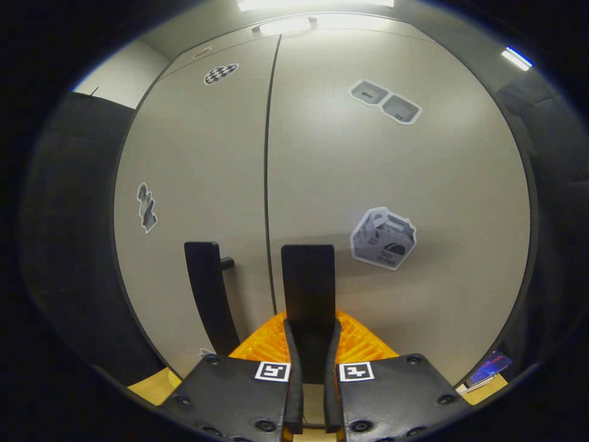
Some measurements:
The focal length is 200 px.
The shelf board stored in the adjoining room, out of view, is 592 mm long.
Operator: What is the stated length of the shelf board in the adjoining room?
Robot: 592 mm
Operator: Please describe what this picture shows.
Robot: A fisheye view shows a gripper with orange fingers in front of a pale two-door cabinet that has several stickers on its doors.
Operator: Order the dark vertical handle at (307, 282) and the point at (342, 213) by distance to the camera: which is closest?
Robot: dark vertical handle at (307, 282)
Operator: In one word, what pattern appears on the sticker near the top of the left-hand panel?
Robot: Checkered
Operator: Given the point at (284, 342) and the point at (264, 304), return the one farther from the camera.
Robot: point at (264, 304)
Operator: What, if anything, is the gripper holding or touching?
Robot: The gripper appears to be closed around a dark upright bar.
